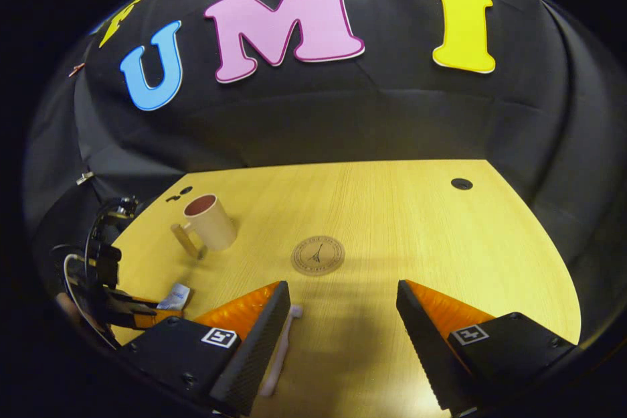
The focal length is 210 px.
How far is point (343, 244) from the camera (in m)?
0.35
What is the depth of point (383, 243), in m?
0.34
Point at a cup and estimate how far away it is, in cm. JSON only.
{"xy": [210, 221], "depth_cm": 33.8}
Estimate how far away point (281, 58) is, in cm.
37.9
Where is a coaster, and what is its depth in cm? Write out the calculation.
Location: (318, 255)
Endpoints: (293, 264), (343, 247)
Apparent size = sqrt((343 - 293)^2 + (264 - 247)^2) = 53 px
Physical size ≈ 8.8 cm
Depth = focal length * physical size / apparent size = 210 * 8.8 / 53 = 34.9 cm
